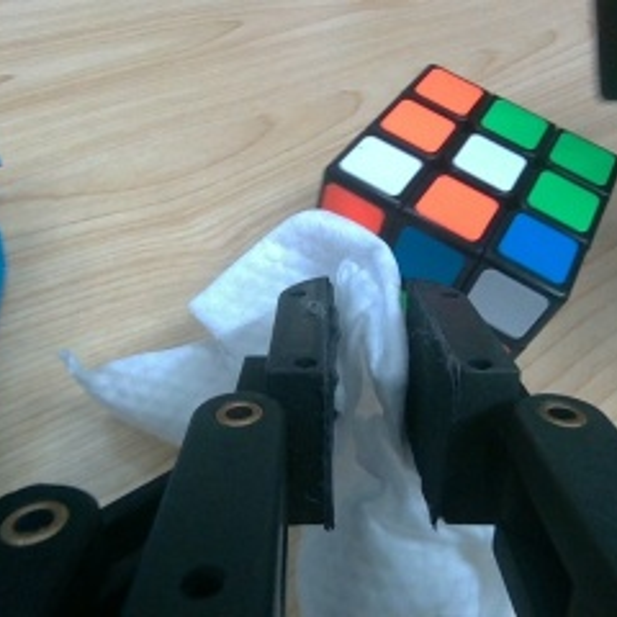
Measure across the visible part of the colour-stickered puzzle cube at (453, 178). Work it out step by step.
Physical size ≈ 5.7 cm
Endpoints: (372, 124), (580, 262)
Apparent size = √((580 - 372)² + (262 - 124)²) = 250 px
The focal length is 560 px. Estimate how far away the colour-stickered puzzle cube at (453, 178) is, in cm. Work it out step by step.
Distance from the camera = focal length · physical size / apparent size = 560 · 5.7 / 250 = 12.8 cm
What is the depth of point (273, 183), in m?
0.192
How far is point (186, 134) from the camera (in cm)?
19.9
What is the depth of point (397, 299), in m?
0.092
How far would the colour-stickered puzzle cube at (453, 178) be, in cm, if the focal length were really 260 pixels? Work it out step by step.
Distance from the camera = focal length · physical size / apparent size = 260 · 5.7 / 250 = 5.9 cm
